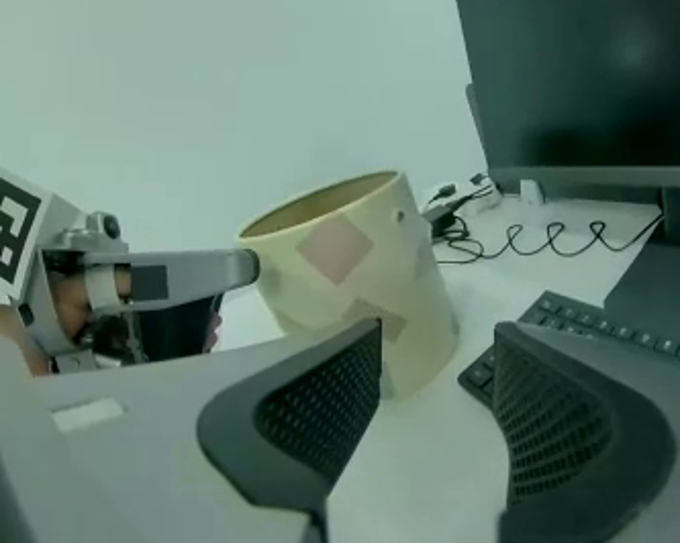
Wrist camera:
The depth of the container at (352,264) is 24 cm.
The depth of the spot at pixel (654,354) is 16 cm.
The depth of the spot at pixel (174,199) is 115 cm.
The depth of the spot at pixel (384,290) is 25 cm.
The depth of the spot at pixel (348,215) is 23 cm.
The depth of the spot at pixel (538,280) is 32 cm.
